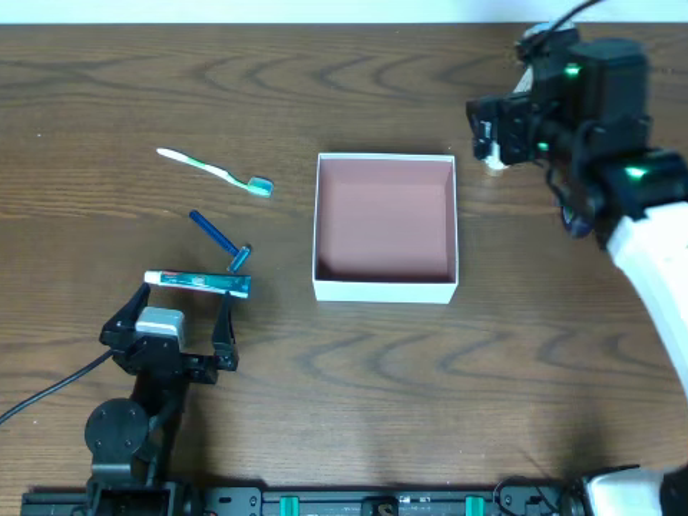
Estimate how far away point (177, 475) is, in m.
0.711
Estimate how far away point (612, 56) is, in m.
0.535
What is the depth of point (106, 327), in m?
0.699
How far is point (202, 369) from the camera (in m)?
0.687
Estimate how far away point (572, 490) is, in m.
0.733
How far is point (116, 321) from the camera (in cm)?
70.5
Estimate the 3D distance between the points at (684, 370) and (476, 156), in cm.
31.6
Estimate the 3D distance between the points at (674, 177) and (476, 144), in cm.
22.3
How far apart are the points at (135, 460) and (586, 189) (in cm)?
45.7
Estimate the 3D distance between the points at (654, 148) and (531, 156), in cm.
14.1
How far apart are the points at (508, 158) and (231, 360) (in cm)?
36.6
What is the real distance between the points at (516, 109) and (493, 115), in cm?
2.7
